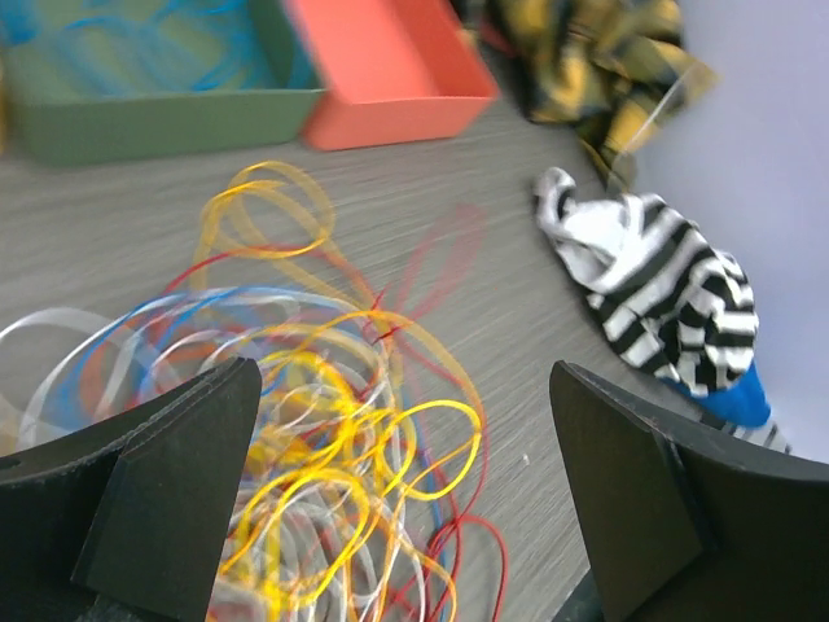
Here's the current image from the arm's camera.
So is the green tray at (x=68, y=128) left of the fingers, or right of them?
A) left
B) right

A

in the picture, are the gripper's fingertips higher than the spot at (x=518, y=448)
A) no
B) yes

B

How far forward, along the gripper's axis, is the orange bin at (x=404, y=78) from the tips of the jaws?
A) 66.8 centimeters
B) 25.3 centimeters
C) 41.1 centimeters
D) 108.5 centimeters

C

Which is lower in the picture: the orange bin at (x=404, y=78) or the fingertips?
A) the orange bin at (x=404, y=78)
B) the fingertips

B

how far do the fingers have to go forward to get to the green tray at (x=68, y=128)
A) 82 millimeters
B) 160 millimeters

B

